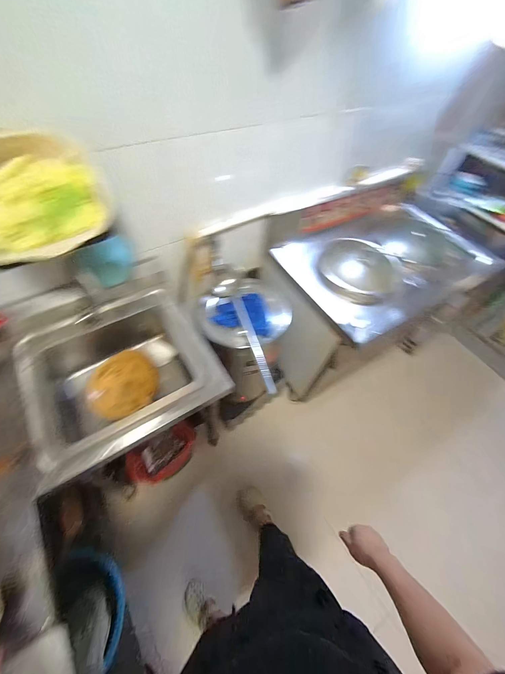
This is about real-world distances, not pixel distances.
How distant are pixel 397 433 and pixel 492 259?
3.803 ft

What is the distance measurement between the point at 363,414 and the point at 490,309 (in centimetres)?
94.9

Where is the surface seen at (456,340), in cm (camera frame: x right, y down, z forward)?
(122.7, 1.6, 166.9)

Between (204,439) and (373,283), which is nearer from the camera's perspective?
(373,283)

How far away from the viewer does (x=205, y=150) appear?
77.8cm

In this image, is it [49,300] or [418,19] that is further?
[418,19]

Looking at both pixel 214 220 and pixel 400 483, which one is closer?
pixel 214 220

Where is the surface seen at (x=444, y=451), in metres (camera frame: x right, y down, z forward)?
(1.165, 0.694, 1.694)

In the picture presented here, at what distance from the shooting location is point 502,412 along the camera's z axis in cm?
159.2

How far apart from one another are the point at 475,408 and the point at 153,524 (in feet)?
6.149

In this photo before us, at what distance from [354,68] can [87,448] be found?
1.250 m

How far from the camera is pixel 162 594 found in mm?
992

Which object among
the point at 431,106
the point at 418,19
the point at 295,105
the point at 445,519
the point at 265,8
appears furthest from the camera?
the point at 445,519

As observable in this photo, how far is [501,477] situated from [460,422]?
309 mm

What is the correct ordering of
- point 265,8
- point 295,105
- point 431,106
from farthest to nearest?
point 431,106, point 295,105, point 265,8

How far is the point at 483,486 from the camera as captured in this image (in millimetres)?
1565

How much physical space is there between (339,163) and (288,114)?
12.76 inches

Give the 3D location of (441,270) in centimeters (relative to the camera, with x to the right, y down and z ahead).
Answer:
(81.7, -29.2, 118.5)

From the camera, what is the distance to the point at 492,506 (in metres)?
1.523

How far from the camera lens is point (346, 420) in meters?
1.838

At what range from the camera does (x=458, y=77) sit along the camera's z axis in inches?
43.94

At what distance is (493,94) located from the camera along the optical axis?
113.6cm

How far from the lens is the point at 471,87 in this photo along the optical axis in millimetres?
1136
